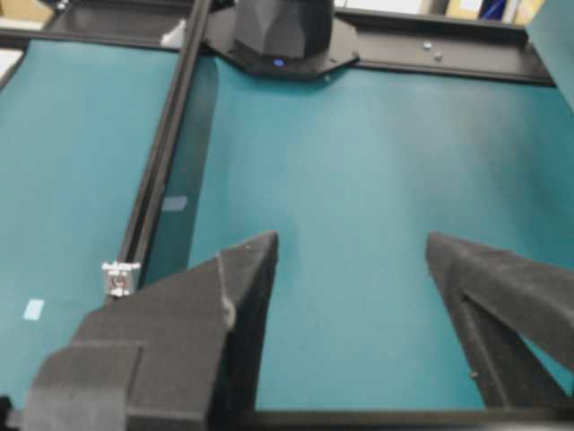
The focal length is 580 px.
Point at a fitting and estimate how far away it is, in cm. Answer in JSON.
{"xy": [118, 276], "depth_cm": 38.8}
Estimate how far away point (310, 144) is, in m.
0.626
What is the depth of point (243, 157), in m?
0.596
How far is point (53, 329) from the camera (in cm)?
42.1
